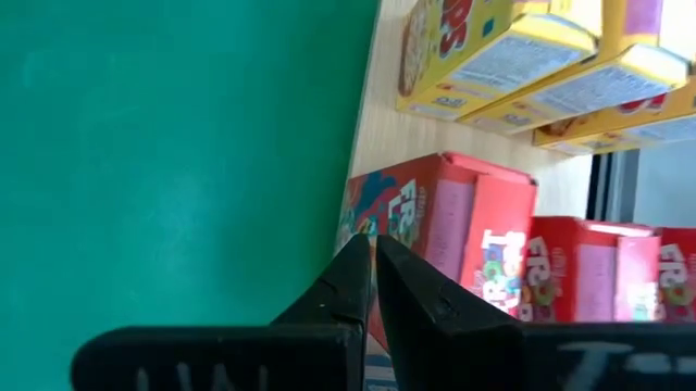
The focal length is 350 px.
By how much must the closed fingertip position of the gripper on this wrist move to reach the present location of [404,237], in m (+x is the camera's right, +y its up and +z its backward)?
(0.011, 0.002, -0.026)

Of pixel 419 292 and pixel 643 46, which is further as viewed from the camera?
pixel 643 46

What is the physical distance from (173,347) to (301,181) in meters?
0.239

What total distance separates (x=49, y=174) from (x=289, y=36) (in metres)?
0.193

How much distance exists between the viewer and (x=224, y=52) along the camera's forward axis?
10.33 inches

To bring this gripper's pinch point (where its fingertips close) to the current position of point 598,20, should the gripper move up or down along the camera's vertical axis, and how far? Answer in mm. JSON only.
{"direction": "up", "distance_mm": 86}

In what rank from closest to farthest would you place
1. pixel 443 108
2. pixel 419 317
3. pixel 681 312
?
1. pixel 419 317
2. pixel 681 312
3. pixel 443 108

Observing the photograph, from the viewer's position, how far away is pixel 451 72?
0.571 feet

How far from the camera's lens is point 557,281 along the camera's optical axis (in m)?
0.138

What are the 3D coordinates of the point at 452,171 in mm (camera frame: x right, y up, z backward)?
(36, 8, -118)

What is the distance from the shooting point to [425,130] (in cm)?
25.0

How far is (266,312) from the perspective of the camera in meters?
0.260

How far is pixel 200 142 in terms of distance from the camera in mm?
255

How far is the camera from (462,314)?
0.061 meters

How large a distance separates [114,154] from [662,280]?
1.079 feet

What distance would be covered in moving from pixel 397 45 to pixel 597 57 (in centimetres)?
13.1

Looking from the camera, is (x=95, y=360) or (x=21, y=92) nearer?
(x=95, y=360)

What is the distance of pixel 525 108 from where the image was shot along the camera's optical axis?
0.205m

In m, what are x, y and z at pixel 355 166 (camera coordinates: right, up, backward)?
(0.006, 0.018, -0.237)

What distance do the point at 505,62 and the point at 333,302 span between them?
14.2 centimetres

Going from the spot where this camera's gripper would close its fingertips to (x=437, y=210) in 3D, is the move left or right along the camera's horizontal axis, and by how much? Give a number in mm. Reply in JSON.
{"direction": "right", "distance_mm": 20}

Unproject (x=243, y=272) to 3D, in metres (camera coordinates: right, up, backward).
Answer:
(-0.075, -0.057, -0.257)

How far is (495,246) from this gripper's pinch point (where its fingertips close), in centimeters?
4.0

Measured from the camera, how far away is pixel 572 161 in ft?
0.916

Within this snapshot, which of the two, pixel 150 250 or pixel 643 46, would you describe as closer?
pixel 643 46

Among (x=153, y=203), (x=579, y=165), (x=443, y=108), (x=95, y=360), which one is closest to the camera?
(x=95, y=360)

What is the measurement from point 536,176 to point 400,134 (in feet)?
0.376
